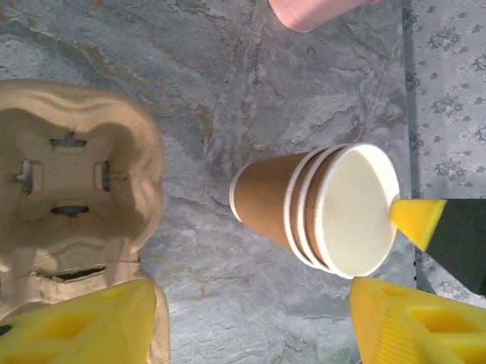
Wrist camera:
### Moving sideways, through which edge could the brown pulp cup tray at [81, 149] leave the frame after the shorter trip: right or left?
Left.

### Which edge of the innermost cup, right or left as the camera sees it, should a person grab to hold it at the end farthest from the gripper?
Right.

